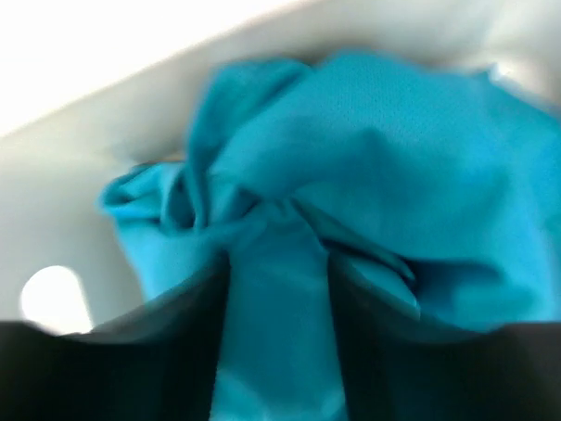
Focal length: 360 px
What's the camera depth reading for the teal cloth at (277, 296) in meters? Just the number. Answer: 0.146
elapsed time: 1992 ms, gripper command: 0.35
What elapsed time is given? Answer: The elapsed time is 1992 ms.
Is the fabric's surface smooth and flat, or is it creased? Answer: It is creased, with many soft folds and wrinkles.
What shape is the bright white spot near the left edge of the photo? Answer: It is roughly oval.
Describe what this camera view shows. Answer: A crumpled piece of teal fabric lies on a pale grey surface and fills much of the view. Two dark, blurry gripper fingers reach in from the bottom edge, and the upper left corner is bright white.
